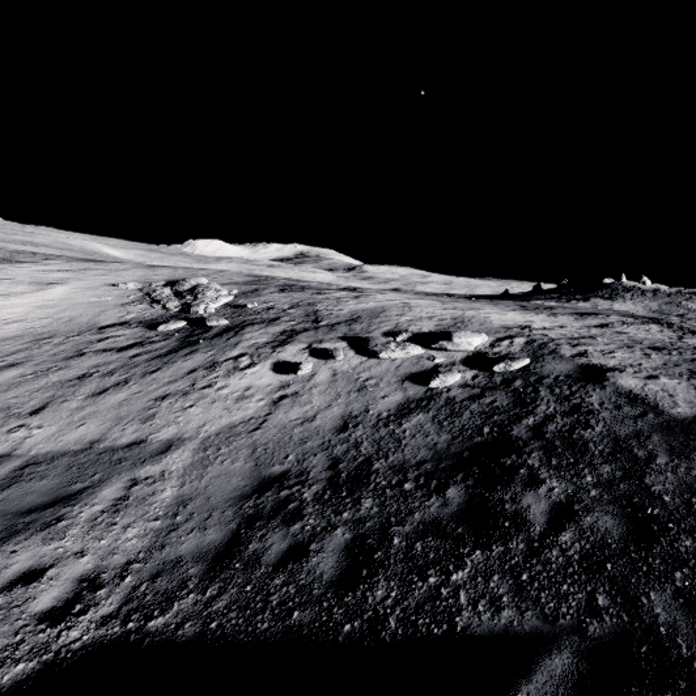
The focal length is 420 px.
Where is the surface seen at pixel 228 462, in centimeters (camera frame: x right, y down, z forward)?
(-266, 255, 902)

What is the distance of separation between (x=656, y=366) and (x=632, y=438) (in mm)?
5327

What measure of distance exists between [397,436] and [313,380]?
3751 millimetres

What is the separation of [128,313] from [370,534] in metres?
16.2

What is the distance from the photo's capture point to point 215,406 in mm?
11223

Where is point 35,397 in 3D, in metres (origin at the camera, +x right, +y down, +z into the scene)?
(-9.44, 1.50, 12.15)

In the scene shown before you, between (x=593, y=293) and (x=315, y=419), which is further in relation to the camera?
(x=593, y=293)

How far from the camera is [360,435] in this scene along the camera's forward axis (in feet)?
31.2

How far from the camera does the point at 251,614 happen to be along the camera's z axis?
555 centimetres

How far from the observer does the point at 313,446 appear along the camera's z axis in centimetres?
926

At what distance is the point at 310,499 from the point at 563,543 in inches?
163

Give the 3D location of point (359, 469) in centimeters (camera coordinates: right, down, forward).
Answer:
(21, 247, 836)

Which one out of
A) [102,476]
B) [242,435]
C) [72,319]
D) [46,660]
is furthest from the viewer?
[72,319]

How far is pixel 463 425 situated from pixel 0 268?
2783cm

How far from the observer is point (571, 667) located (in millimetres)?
4504

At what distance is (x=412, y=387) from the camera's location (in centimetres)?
1132

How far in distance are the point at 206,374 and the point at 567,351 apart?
1111 centimetres

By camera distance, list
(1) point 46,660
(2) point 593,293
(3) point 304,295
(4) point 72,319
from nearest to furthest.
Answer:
(1) point 46,660
(4) point 72,319
(3) point 304,295
(2) point 593,293

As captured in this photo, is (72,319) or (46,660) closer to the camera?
(46,660)

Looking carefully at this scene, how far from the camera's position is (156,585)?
615 cm

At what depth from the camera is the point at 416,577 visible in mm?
5837

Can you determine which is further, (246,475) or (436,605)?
(246,475)

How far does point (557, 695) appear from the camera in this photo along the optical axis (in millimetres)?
4232
